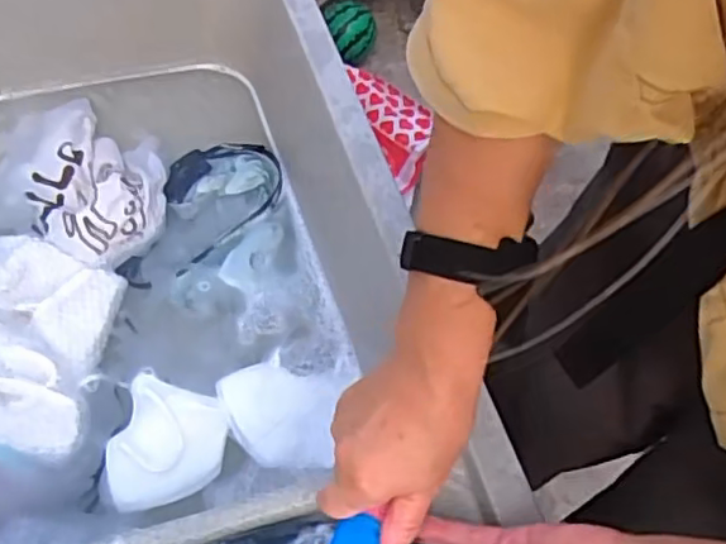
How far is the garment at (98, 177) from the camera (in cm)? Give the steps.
Opposite edges: (22, 139), (157, 235)
True size ≈ 16.2 cm
Size in pixels = √((157 - 22)² + (235 - 139)²) = 166 px
Focal length ≈ 760 px
Distance = focal length · true size / size in pixels = 760 · 16.2 / 166 = 74.2 cm
